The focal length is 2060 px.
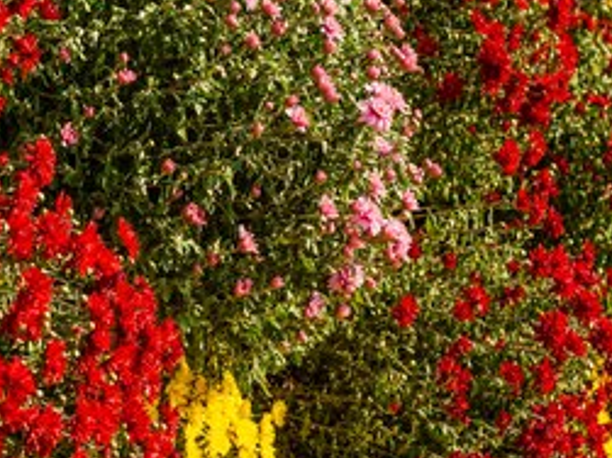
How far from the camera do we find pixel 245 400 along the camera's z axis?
5397mm

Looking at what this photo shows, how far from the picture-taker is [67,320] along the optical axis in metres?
4.23

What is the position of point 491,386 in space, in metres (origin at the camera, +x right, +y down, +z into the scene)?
(0.51, 0.43, 5.76)

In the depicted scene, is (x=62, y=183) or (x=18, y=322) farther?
(x=62, y=183)

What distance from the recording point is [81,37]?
4.89 meters

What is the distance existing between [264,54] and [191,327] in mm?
677

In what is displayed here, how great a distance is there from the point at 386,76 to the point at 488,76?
2.29 feet

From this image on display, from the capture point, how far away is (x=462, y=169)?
605 cm

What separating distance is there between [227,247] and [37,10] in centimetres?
72

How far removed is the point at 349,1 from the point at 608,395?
5.11ft

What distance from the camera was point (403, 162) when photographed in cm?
534

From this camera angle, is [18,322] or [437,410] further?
[437,410]

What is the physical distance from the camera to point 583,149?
657cm

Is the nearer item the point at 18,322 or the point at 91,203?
the point at 18,322

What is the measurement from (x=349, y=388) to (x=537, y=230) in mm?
1070

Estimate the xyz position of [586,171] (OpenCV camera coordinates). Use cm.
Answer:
(88, -18, 659)

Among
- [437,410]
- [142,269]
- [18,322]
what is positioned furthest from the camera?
[437,410]

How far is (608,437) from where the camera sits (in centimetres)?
686

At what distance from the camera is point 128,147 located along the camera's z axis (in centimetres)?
481

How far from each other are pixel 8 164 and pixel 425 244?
1.67 meters

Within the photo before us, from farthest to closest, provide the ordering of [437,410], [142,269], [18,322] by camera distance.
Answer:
1. [437,410]
2. [142,269]
3. [18,322]

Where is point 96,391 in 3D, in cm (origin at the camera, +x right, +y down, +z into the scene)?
(-42, 33, 412)

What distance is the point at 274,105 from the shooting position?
4.89 metres
